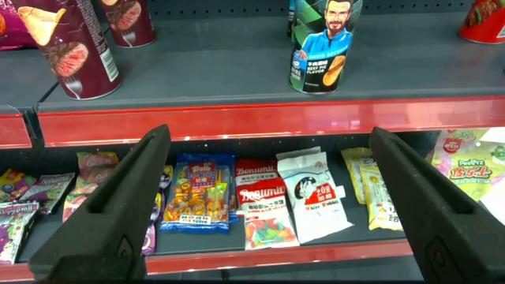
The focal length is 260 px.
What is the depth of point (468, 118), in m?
0.323
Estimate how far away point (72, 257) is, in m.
0.062
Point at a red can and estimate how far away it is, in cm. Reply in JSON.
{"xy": [127, 12], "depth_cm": 38.3}
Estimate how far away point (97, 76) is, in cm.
29.7
